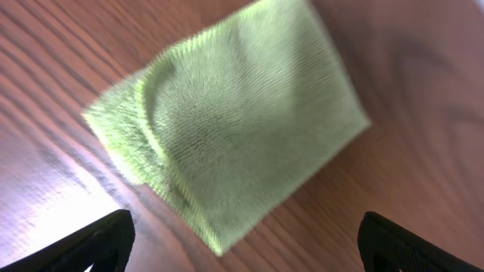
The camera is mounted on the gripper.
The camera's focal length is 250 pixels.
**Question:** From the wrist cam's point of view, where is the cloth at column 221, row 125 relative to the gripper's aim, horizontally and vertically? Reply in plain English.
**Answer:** The alignment correction needed for the cloth at column 221, row 125 in the tool frame is 1.3 centimetres left and 1.4 centimetres up.

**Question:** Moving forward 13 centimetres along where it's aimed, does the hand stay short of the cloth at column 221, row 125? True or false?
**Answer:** False.

